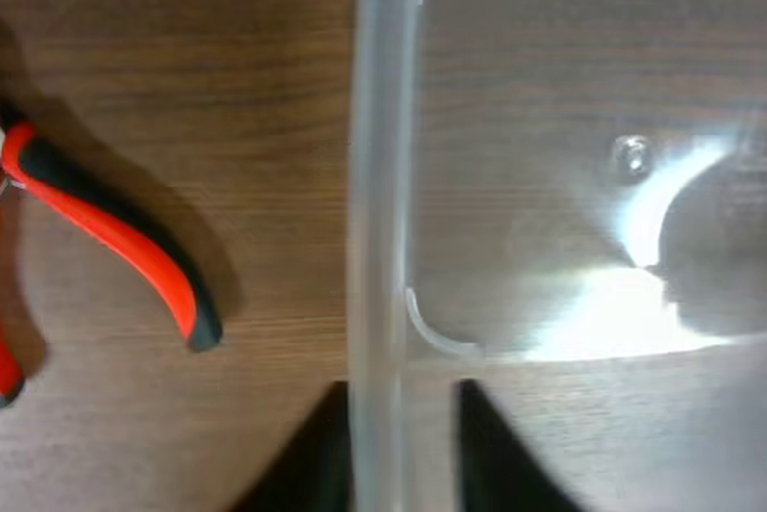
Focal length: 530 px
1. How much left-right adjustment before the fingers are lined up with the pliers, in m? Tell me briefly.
Looks like 0.103m to the left.
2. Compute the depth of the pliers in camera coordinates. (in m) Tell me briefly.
Roughly 0.140m from the viewpoint.
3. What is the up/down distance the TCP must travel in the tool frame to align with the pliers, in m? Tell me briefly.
0.025m up relative to the gripper axis.
